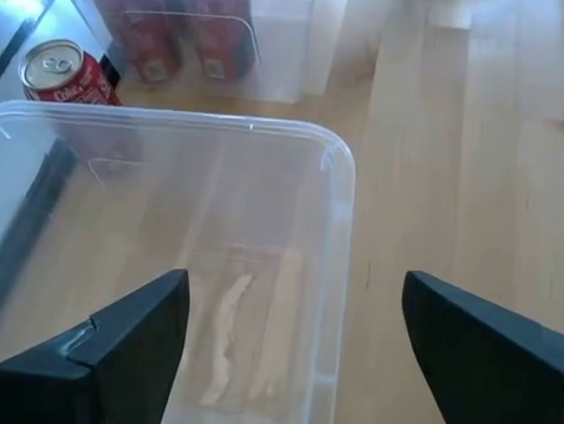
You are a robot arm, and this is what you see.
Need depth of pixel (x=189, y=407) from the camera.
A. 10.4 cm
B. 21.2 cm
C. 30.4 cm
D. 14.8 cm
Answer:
C.
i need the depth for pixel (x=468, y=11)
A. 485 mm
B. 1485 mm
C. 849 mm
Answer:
A.
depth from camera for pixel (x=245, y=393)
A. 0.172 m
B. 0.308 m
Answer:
B.
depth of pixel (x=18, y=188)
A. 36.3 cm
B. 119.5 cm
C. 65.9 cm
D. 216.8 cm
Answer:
A.
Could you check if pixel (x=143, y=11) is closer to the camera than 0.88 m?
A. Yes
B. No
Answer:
A.
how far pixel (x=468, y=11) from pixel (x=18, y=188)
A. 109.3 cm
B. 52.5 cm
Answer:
B.
